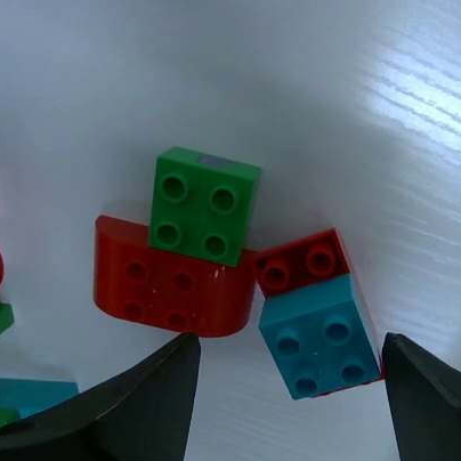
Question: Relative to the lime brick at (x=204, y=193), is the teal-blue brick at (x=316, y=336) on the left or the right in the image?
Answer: right

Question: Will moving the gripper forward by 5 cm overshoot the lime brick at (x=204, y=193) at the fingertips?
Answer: yes

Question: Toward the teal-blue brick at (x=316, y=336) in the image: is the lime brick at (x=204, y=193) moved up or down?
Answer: down

